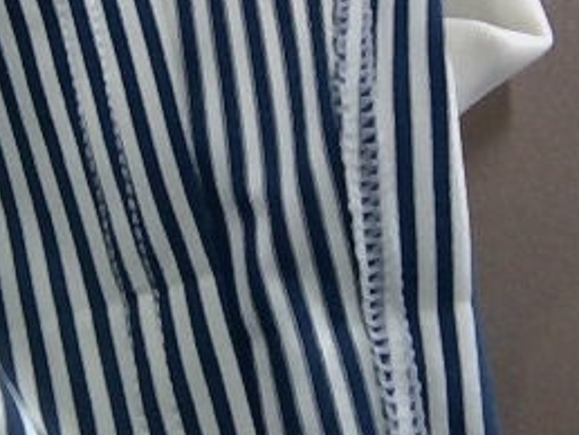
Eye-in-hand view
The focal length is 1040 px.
How much distance lies between the point at 75,198 and the point at 120,21, point to point? I need it in centimetres.
3.5
How far back from the lens is the point at 254,202? I need it in centimetres.
18.6
what depth is the point at 75,198 at
I need it in centimetres.
19.2
Is the point at 438,326 nearer than 30cm to the camera or not?
Yes.
Roughly how far is the point at 438,326 from the point at 461,310 in the actual scene? I need it in centimetres.
0.5
